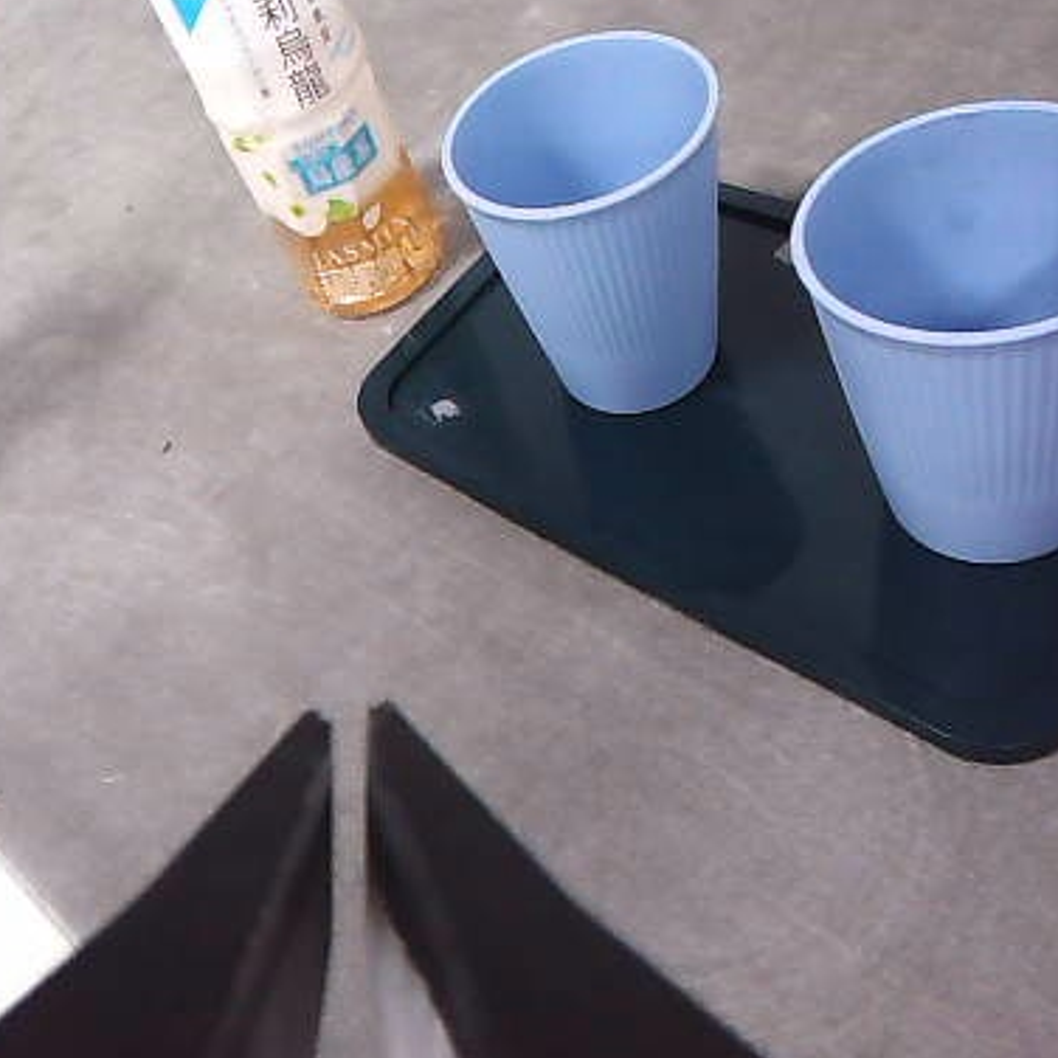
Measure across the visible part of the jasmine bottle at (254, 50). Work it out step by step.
Physical span ≈ 5.7 cm
Edge pixels: (193, 81), (342, 6)
Span in pixels = sqrt((342 - 193)^2 + (81 - 6)^2) = 167 px
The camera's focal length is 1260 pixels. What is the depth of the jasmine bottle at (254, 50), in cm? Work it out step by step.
Depth = focal length * physical span / span in pixels = 1260 * 5.7 / 167 = 43.0 cm
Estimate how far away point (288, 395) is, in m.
0.51
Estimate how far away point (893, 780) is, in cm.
33.9
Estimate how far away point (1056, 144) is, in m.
0.32
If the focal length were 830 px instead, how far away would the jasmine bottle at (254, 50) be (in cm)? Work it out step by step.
Depth = focal length * physical span / span in pixels = 830 * 5.7 / 167 = 28.3 cm
